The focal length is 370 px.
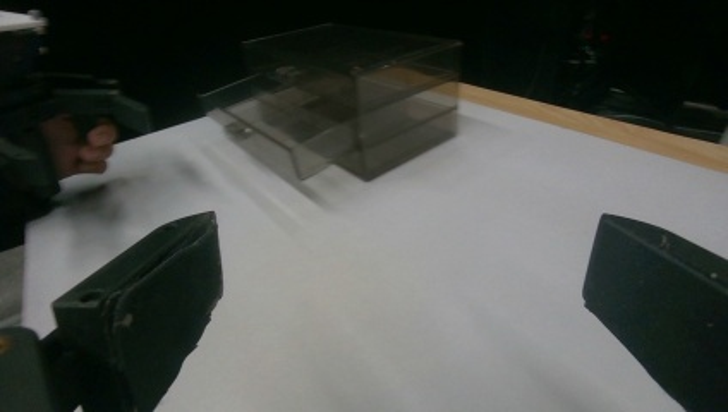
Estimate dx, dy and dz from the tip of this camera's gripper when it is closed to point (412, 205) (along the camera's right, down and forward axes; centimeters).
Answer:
(3.5, -0.7, 21.6)

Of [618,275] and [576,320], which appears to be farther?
[576,320]

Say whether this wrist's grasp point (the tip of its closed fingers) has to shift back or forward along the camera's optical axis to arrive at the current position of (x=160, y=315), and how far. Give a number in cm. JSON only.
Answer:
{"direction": "back", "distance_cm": 4.6}

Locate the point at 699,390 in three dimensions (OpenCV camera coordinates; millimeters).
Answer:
(59, 33, 66)

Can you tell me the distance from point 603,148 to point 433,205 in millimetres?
197

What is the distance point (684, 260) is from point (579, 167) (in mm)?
320

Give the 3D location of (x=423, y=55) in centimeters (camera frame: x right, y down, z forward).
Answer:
(5.5, -13.7, 34.0)

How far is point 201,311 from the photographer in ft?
0.257

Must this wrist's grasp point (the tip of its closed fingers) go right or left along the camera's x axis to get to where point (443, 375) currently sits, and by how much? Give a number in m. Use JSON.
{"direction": "right", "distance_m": 0.035}

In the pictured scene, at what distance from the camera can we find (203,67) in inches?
25.43

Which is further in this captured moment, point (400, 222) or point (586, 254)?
point (400, 222)

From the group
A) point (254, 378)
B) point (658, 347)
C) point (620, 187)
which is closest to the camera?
point (658, 347)

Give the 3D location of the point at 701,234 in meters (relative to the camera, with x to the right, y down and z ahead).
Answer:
(0.242, 0.021, 0.265)

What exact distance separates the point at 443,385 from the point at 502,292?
3.01 inches

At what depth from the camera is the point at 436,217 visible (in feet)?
1.023

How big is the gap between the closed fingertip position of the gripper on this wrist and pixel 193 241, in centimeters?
5.7

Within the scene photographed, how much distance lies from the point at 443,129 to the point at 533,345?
9.91 inches

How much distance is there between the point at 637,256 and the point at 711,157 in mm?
391

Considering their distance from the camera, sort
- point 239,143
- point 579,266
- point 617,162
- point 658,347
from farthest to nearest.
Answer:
1. point 239,143
2. point 617,162
3. point 579,266
4. point 658,347

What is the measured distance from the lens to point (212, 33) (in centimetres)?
64.2

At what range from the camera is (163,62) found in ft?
2.005

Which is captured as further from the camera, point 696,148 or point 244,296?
point 696,148

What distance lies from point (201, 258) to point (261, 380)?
0.523 ft

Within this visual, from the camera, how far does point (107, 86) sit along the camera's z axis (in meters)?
0.341

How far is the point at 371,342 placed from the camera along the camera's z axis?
222 mm

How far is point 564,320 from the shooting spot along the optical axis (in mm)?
221

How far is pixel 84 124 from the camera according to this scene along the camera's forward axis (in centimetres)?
34.3
